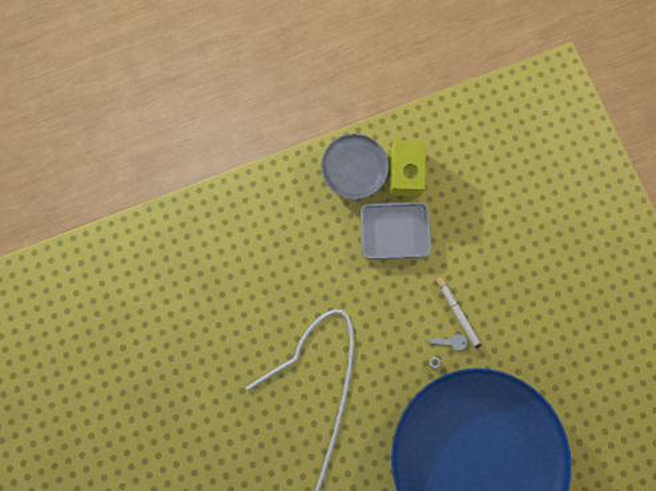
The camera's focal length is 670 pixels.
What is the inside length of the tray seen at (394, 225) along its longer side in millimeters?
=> 86 mm
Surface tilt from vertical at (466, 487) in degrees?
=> 90 degrees
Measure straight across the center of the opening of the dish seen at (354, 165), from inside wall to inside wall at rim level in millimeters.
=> 88 mm
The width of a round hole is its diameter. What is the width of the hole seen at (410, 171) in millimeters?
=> 21 mm
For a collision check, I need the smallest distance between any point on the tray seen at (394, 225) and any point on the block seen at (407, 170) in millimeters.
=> 10 mm
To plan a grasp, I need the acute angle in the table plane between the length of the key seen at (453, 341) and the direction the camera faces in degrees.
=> 82 degrees
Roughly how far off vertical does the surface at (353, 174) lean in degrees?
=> 90 degrees
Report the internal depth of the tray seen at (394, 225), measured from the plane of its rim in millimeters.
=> 12 mm
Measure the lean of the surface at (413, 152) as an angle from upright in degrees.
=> 90 degrees
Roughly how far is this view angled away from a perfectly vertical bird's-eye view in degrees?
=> 7 degrees
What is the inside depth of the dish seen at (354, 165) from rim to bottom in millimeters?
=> 19 mm
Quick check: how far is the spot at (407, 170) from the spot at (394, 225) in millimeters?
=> 79 mm
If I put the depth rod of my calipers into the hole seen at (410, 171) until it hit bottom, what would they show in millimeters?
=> 8 mm
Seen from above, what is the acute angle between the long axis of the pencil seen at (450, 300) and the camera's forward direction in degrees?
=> 27 degrees
